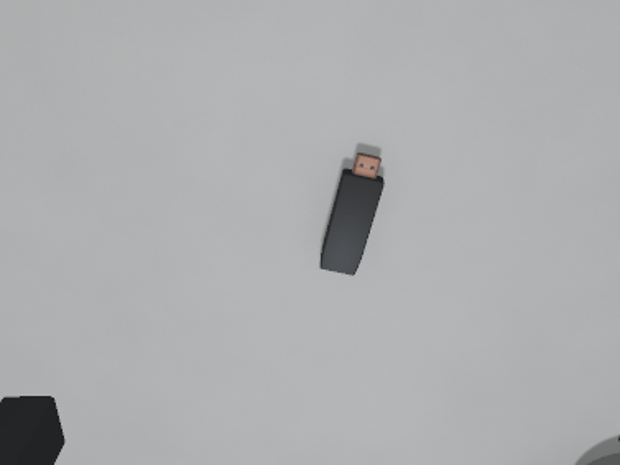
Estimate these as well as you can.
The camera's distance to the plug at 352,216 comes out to 22.2 cm.
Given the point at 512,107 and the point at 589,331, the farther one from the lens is the point at 589,331.
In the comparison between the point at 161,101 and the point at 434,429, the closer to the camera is the point at 161,101.
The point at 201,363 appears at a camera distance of 26.0 cm.
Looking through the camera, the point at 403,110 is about 21.0 cm away.
